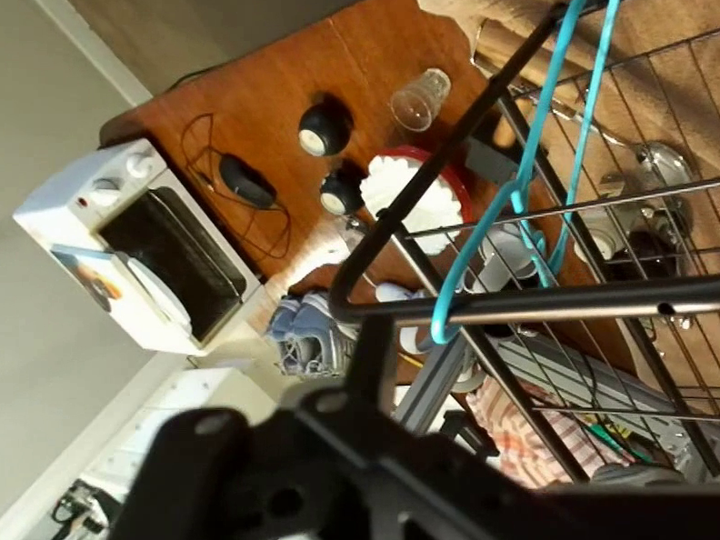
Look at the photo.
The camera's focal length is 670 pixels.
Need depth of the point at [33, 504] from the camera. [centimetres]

around 210.0 cm

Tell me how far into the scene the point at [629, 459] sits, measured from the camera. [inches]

around 40.6 in

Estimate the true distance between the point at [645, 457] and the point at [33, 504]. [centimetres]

around 181.1 cm

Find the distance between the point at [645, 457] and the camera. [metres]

around 1.015 m

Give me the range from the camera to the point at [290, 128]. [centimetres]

around 95.7 cm

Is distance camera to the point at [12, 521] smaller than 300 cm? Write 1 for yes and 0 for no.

1

